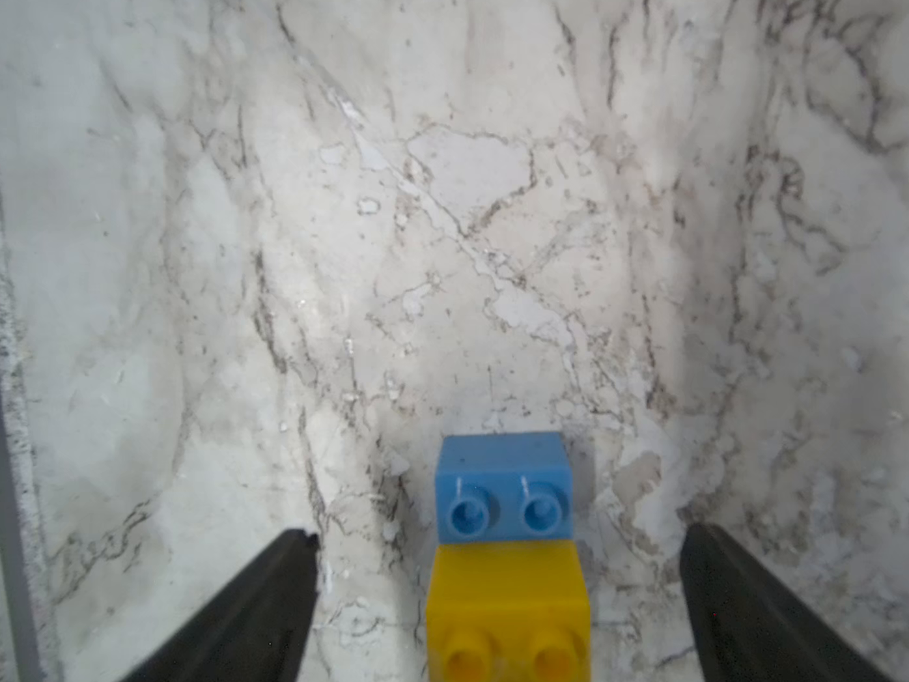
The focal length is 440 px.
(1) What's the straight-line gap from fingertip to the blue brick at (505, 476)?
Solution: 1.6 centimetres.
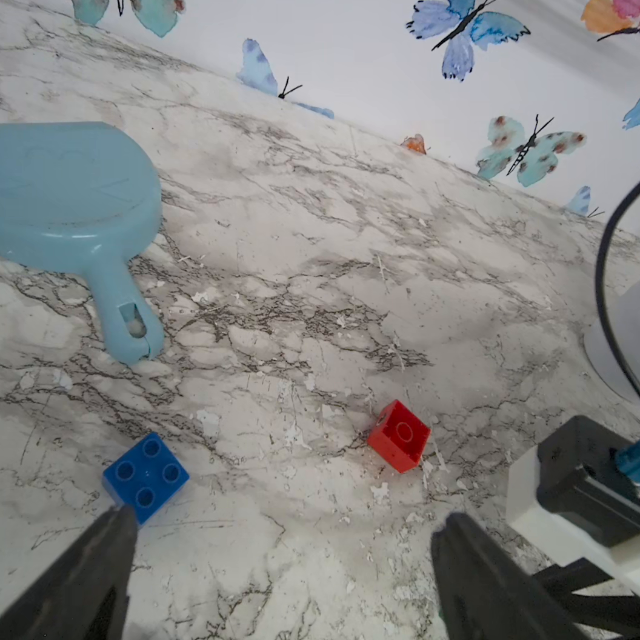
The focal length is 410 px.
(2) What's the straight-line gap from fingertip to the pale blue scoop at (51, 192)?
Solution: 26.1 centimetres.
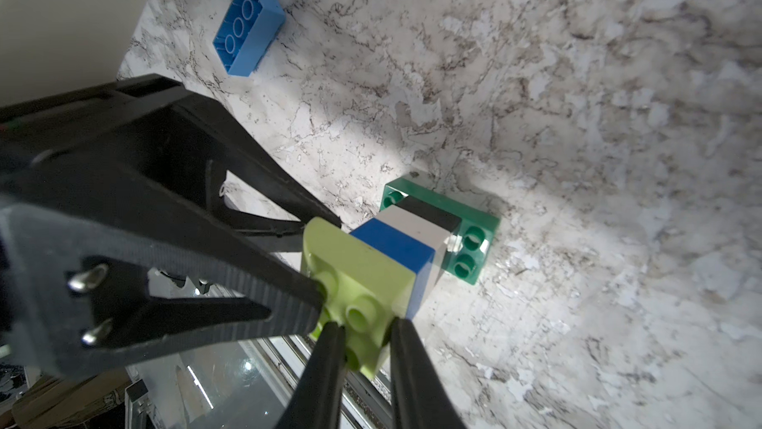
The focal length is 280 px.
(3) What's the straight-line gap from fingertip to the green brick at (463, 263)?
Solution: 7.5 centimetres.
